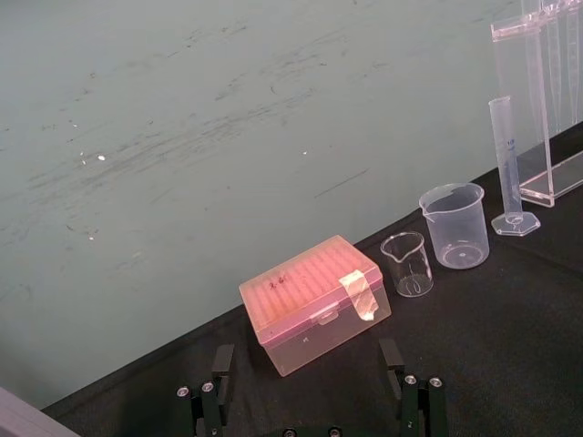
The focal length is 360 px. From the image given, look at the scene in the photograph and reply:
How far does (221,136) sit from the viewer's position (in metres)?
0.616

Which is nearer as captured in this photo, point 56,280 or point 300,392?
point 300,392

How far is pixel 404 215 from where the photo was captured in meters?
0.737

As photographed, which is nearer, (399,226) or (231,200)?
(399,226)

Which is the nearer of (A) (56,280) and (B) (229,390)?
(B) (229,390)

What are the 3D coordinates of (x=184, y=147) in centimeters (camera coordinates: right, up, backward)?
(-18.5, 11.9, -60.5)

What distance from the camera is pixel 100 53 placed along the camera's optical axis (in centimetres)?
53.5

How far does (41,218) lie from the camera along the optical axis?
1.905 feet

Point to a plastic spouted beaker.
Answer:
[453, 225]

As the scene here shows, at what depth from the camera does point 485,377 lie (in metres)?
0.237

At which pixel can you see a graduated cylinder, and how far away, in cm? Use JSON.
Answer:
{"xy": [506, 155], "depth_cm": 33.0}

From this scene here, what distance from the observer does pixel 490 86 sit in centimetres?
73.7

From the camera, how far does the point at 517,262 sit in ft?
1.035

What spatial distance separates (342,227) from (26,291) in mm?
576

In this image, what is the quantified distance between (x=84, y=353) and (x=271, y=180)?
0.478 m

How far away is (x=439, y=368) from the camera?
261mm

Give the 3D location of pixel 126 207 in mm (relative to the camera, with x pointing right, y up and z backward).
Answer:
(-285, 20, -609)

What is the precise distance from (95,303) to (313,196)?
0.445 meters

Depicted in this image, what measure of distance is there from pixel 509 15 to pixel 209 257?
0.738m
